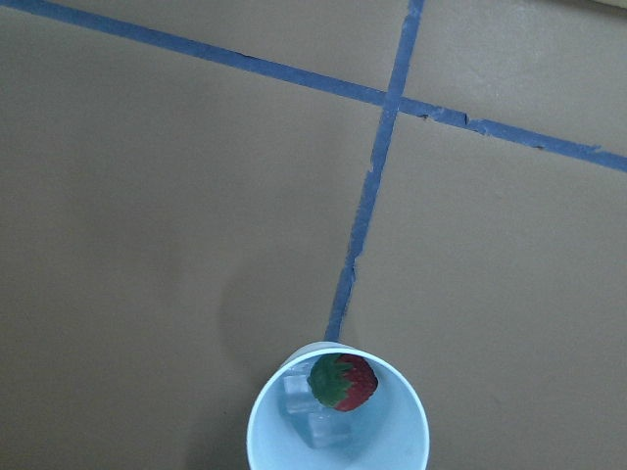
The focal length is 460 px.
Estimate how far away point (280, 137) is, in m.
0.284
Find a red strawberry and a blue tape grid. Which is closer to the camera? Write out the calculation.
Red strawberry: at (343, 381), depth ≈ 25.5 cm
Blue tape grid: at (393, 102), depth ≈ 28.7 cm
Comparison: 25.5 < 28.7
Closer: red strawberry
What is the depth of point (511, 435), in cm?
27.6
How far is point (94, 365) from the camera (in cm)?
27.1
